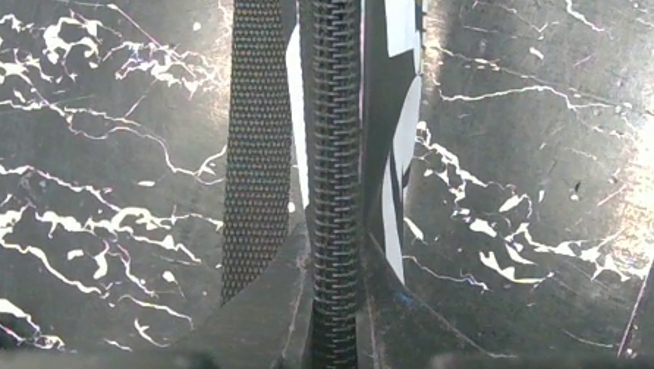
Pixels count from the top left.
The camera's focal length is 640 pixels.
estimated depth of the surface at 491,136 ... 348 mm.
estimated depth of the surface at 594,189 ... 335 mm.
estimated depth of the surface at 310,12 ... 98 mm.
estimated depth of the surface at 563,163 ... 338 mm.
